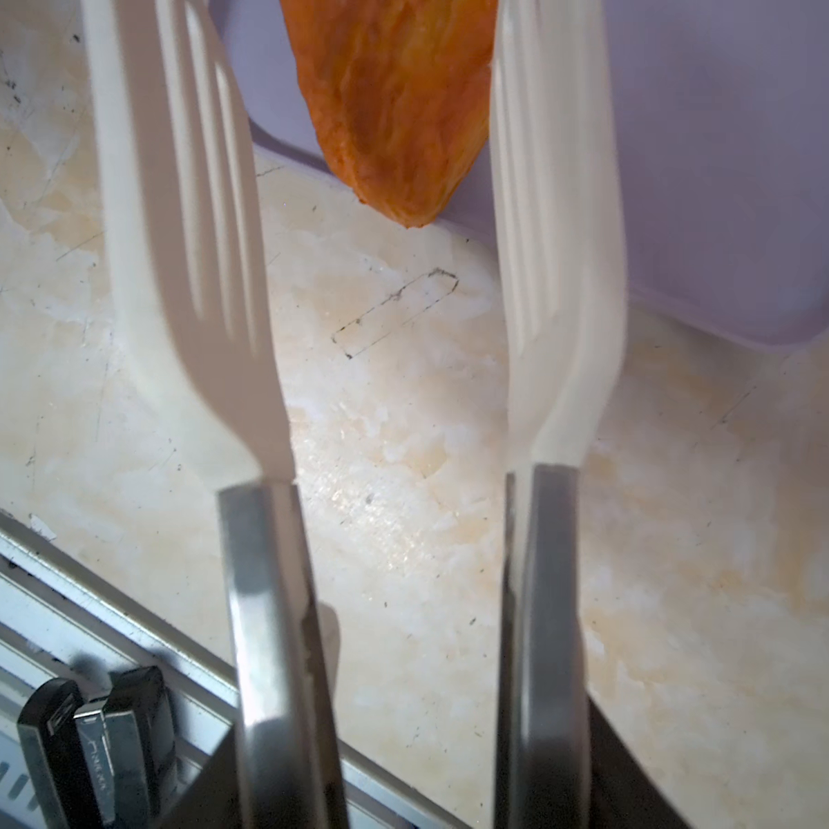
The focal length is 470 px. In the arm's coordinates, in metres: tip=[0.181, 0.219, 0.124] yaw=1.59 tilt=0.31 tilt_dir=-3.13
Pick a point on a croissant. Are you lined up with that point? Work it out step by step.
Croissant: at (390, 59)
Where the gripper would land: (404, 481)
Gap right in the picture ~ -0.004 m
Gap up in the picture ~ 0.141 m
Picture right, in the arm's axes = (cos(yaw), sin(yaw)) = (cos(1.59), sin(1.59)) = (-0.019, 1.000)
Picture up, in the arm's axes = (-sin(yaw), cos(yaw)) = (-1.000, -0.019)
Move = gap right * picture right + gap up * picture up = -0.004 * (-0.019, 1.000) + 0.141 * (-1.000, -0.019) = (-0.141, -0.007) m
New position = tip + move = (0.181, 0.219) + (-0.141, -0.007) = (0.040, 0.212) m
Distance to move = sqrt((-0.141)**2 + (-0.007)**2) = 0.141 m
Lined up (within 0.02 m)? 0.141 >= 0.02, so no
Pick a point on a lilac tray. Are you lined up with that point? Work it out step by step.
Lilac tray: at (782, 105)
Where the gripper would land: (404, 481)
Gap right in the picture ~ 0.145 m
Gap up in the picture ~ 0.144 m
Picture right, in the arm's axes = (cos(yaw), sin(yaw)) = (cos(1.59), sin(1.59)) = (-0.019, 1.000)
Picture up, in the arm's axes = (-sin(yaw), cos(yaw)) = (-1.000, -0.019)
Move = gap right * picture right + gap up * picture up = 0.145 * (-0.019, 1.000) + 0.144 * (-1.000, -0.019) = (-0.147, 0.142) m
New position = tip + move = (0.181, 0.219) + (-0.147, 0.142) = (0.034, 0.361) m
Distance to move = sqrt((-0.147)**2 + 0.142**2) = 0.204 m
Lined up (within 0.02 m)? 0.204 >= 0.02, so no
